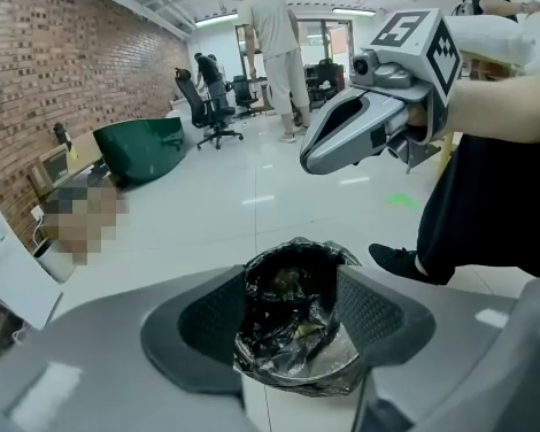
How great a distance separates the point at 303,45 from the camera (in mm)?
3507

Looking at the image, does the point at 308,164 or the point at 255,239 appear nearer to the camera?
the point at 308,164

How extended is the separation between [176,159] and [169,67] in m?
2.618

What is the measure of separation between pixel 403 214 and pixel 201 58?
3058 millimetres

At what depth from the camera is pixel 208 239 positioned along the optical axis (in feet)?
2.898

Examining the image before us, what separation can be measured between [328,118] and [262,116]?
4251 mm

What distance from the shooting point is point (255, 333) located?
30.9cm

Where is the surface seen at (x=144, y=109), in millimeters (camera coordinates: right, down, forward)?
(-1958, -1499, 2041)

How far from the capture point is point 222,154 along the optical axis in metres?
1.911

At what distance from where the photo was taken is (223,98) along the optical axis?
2.108m

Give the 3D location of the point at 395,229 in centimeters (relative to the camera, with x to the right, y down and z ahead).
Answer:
(57.1, 8.0, 68.5)

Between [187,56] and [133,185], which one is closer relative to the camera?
[133,185]

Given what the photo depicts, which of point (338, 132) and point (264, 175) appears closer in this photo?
point (338, 132)

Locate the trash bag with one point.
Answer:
[288, 311]

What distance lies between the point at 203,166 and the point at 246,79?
145.37 inches

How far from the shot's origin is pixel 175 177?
5.376 feet

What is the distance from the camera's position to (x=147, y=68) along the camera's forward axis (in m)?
1.954

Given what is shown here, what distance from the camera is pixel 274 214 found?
0.940 meters
